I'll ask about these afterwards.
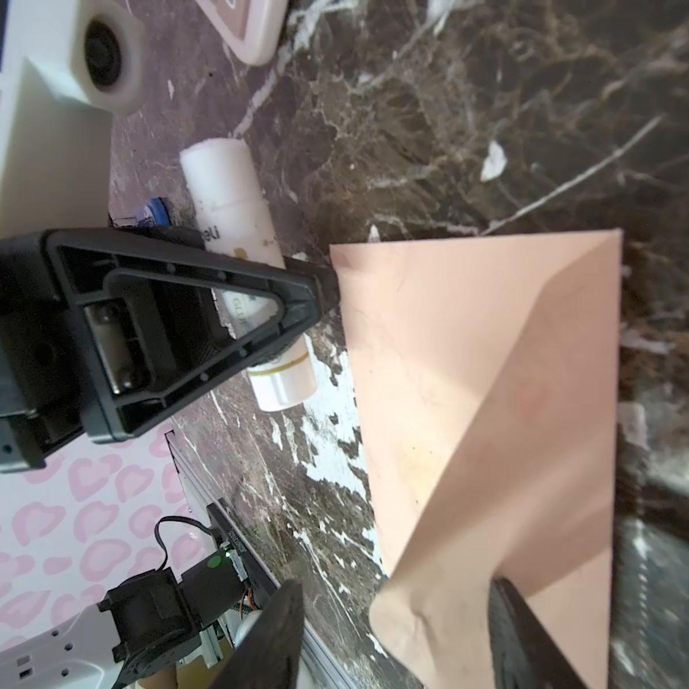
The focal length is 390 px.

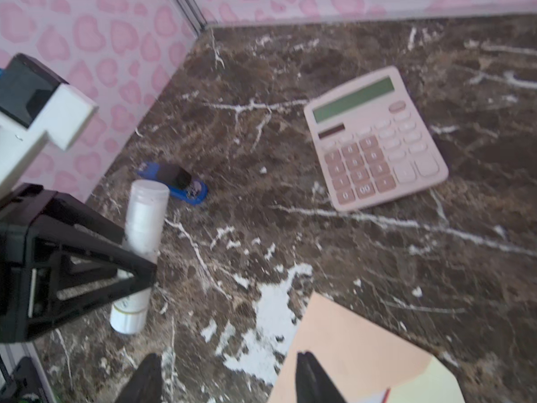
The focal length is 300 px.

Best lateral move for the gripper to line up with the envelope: right.
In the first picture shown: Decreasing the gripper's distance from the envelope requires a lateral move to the right.
